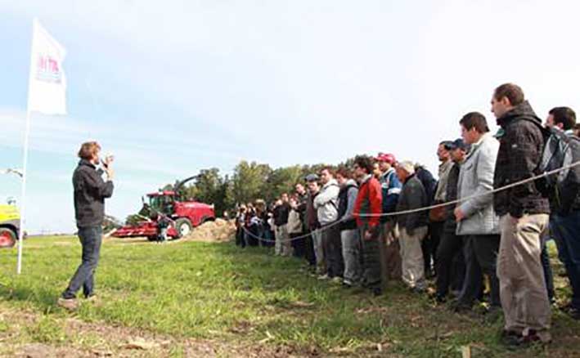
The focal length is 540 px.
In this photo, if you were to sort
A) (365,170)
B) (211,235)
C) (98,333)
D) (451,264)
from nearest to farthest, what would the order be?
(98,333) < (451,264) < (365,170) < (211,235)

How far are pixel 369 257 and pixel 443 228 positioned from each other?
1084 millimetres

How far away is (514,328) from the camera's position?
13.0 feet

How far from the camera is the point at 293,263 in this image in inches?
458

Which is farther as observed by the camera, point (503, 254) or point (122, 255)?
point (122, 255)

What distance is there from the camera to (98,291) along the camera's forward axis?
727 cm

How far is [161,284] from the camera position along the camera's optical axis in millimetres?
7895

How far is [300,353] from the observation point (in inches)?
159

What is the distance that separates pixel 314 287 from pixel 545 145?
3.97 meters

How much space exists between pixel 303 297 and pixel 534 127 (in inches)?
141

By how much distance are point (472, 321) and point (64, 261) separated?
10.4 metres

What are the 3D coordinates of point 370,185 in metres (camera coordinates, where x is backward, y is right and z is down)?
(-7.07, 1.06, 0.08)

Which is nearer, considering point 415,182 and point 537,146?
point 537,146

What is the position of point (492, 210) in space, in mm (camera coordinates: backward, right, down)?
(-4734, 1795, 279)

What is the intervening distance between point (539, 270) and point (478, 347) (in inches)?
28.3

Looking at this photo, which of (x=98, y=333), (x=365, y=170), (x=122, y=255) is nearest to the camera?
(x=98, y=333)

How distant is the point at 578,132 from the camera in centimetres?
538

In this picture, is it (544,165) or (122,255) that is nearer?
(544,165)

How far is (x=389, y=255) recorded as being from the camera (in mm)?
8109

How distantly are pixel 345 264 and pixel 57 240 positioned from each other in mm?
27010

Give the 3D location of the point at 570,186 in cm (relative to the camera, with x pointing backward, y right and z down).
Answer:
(-453, 238, 7)

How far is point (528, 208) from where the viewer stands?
3.86m

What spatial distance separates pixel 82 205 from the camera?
243 inches
